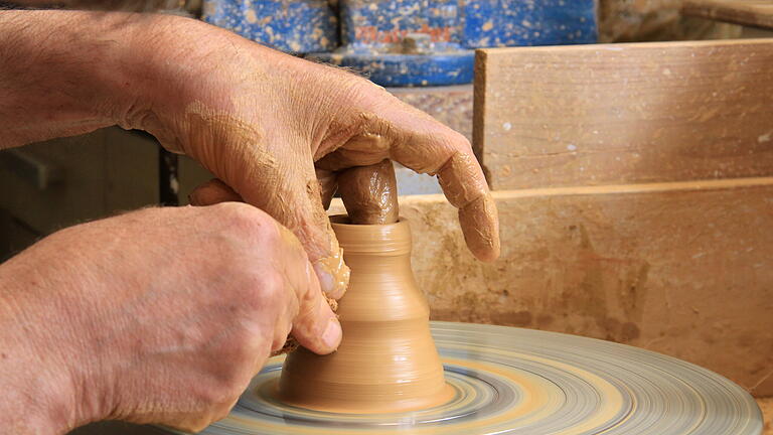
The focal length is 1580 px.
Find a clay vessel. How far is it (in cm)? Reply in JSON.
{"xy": [372, 335], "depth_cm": 71.0}
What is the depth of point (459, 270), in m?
0.932
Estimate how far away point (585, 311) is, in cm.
94.8
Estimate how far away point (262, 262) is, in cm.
61.1
